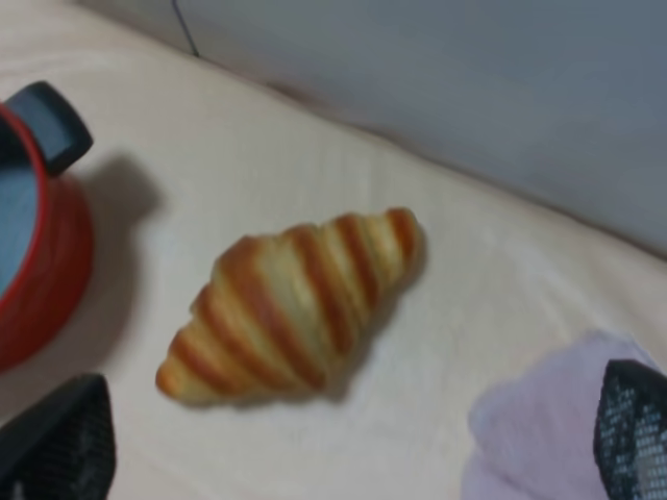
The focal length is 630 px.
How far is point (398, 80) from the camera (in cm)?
33.6
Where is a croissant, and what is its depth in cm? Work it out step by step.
Position in the image: (297, 308)
Edges: (220, 256), (355, 349)
Span in pixels = √((355 − 220)² + (349 − 256)²) = 164 px
True span ≈ 8.3 cm
Distance = focal length × true span / span in pixels = 630 × 8.3 / 164 = 31.9 cm
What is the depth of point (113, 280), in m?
0.35
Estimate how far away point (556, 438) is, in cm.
24.8
